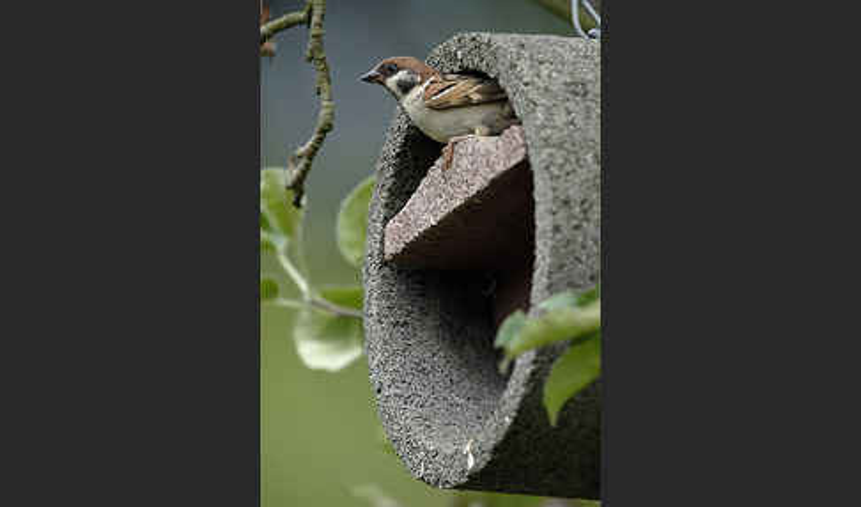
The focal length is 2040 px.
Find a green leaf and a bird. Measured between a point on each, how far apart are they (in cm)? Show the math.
Green leaf: pixel (555, 328), depth ≈ 121.2 cm
Bird: pixel (445, 101), depth ≈ 145.2 cm
Offset across the image ≈ 16.5 cm
Depth offset = 145.2 - 121.2 = 24.0 cm
Distance = sqrt(offset across the image^2 + depth offset^2) = sqrt(16.5^2 + 24.0^2) = 29.1 cm
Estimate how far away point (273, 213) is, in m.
1.72
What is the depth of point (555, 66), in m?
1.35
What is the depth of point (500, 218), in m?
1.44
